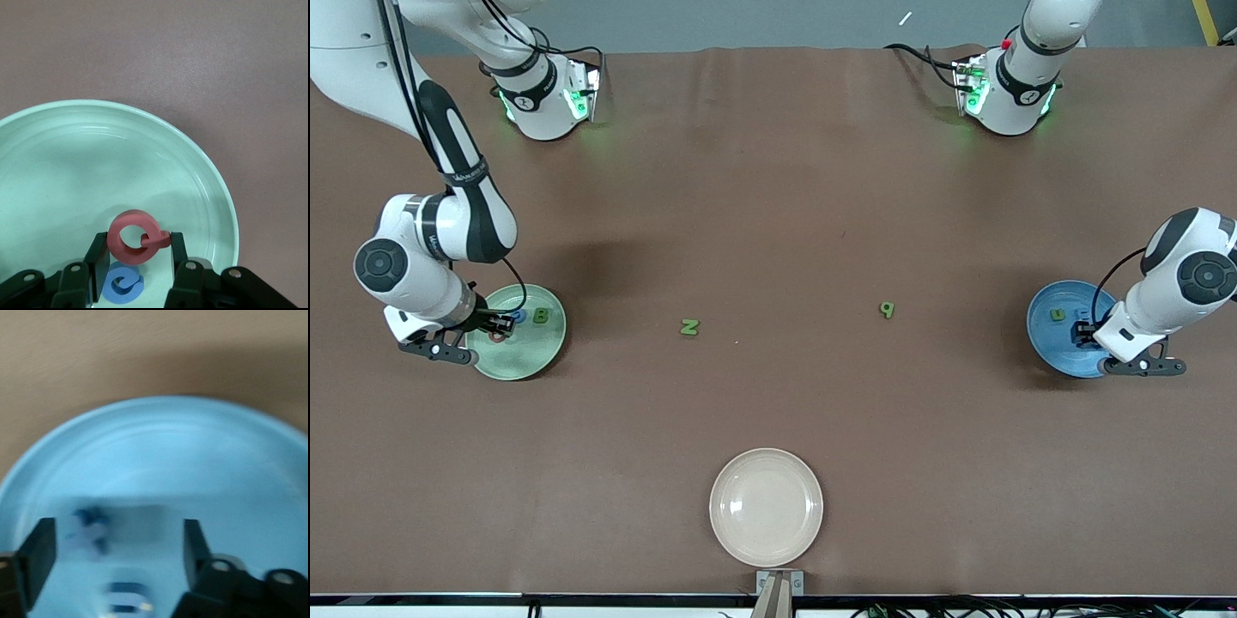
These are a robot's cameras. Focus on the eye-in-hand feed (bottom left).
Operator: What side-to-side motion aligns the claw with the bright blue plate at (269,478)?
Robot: The lateral move that lines the hand up with the bright blue plate at (269,478) is 77mm right.
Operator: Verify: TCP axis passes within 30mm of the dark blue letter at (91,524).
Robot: yes
